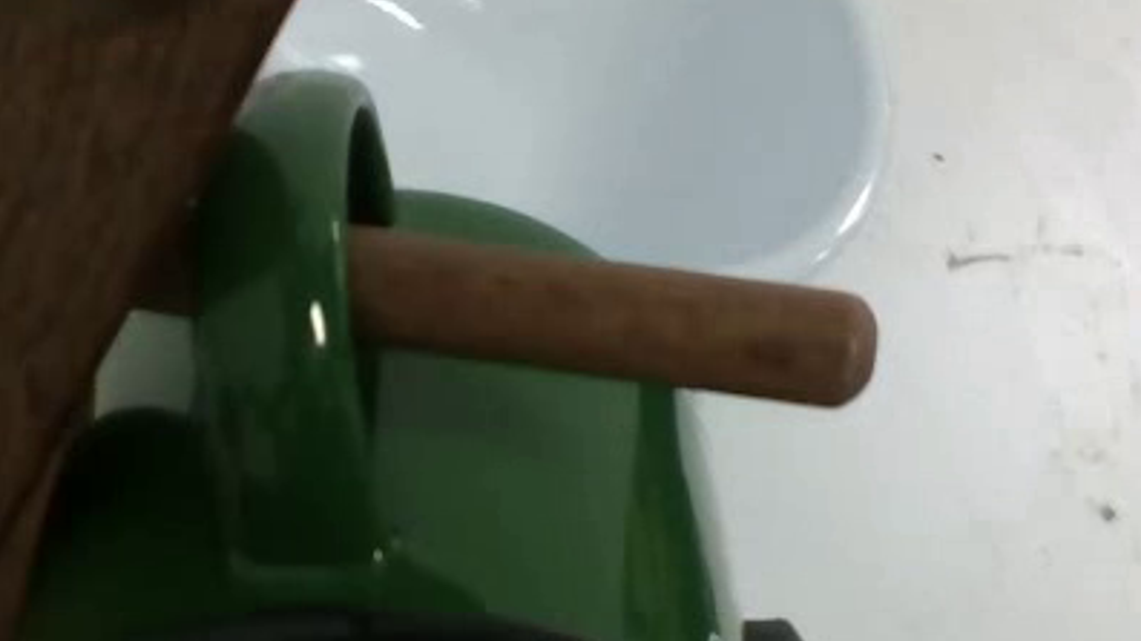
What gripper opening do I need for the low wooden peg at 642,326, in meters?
Maybe 0.010 m.
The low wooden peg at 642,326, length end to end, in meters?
Looks like 0.048 m.
